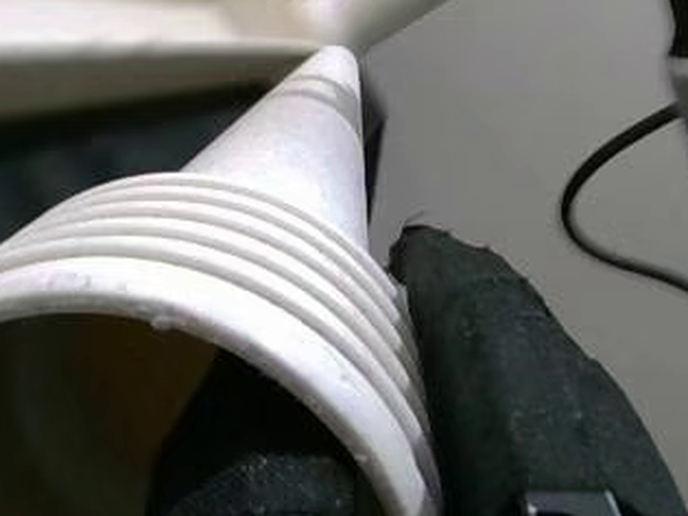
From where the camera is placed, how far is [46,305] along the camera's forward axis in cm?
6.2

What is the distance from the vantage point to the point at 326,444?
0.065 metres

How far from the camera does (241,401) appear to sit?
0.221ft

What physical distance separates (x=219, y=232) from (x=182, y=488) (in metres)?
0.019

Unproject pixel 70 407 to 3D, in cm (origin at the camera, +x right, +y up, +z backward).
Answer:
(-3.4, -1.8, -10.8)

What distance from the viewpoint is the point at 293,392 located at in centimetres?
6.2

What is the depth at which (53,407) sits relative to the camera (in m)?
0.106

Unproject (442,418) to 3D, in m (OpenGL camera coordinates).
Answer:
(0.007, -0.012, -0.070)

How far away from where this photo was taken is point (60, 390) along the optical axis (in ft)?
0.351

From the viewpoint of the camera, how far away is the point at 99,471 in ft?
0.353

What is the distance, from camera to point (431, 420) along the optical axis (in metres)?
0.072

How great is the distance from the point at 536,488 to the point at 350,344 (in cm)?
1.6

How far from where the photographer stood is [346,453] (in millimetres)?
64

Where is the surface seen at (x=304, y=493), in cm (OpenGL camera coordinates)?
(-0.3, -1.6, -6.2)

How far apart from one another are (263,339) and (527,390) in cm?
2.1
